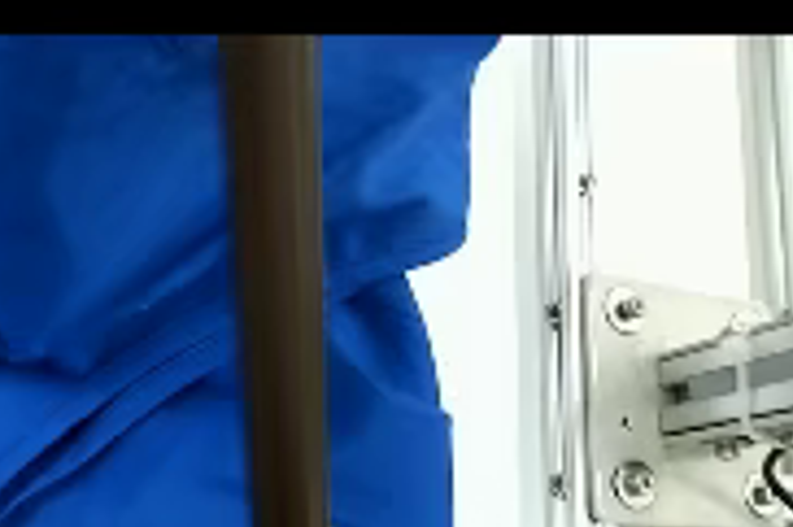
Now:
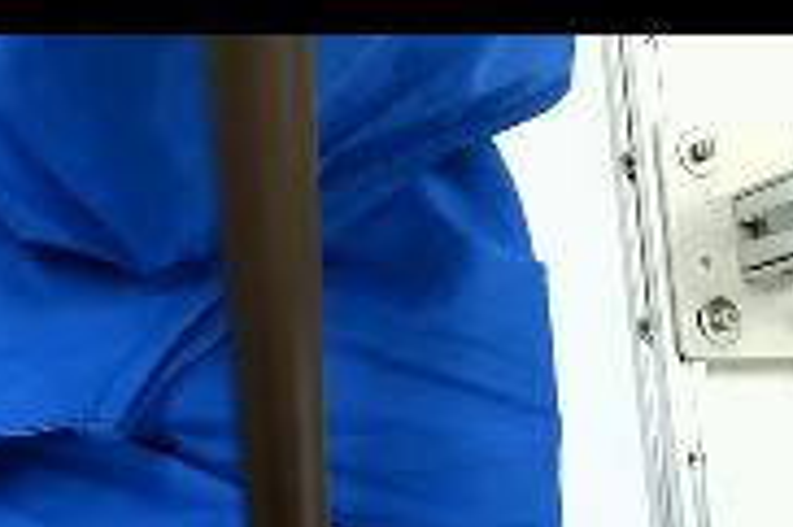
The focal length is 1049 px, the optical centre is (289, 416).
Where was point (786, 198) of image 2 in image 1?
[709, 365]
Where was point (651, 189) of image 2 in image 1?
[574, 341]
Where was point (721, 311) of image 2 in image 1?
[636, 475]
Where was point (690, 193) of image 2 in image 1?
[614, 351]
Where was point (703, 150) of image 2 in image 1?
[629, 309]
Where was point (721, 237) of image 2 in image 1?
[642, 398]
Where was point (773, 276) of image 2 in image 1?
[692, 444]
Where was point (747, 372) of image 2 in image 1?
out of view
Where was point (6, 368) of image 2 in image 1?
out of view
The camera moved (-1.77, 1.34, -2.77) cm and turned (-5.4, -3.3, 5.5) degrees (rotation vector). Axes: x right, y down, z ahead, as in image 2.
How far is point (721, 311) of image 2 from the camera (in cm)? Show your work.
Match in image 1: (636, 475)
Lens distortion: small
Corrected for the turn = (636, 475) rotated by (5.4, 3.3, -5.5) degrees = (704, 339)
Disparity in y = 339 - 311 = 28 px
Pixels from centre = 339 - 416 = -77 px
Depth = (focal length * move down - pixels from centre * move ahead) / disparity = (1049 * 1.34 - (-77) * (-2.77)) / 28 = (1405.66 - 213.29) / 28 = 1192.37 / 28 = 42.6 cm
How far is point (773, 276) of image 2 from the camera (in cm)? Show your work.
Match in image 1: (692, 444)
Lens distortion: small
Corrected for the turn = (692, 444) rotated by (5.4, 3.3, -5.5) degrees = (761, 302)
Disparity in y = 302 - 276 = 26 px
Pixels from centre = 302 - 416 = -114 px
Depth = (focal length * move down - pixels from centre * move ahead) / disparity = (1049 * 1.34 - (-114) * (-2.77)) / 26 = (1405.66 - 315.78) / 26 = 1089.88 / 26 = 41.9 cm
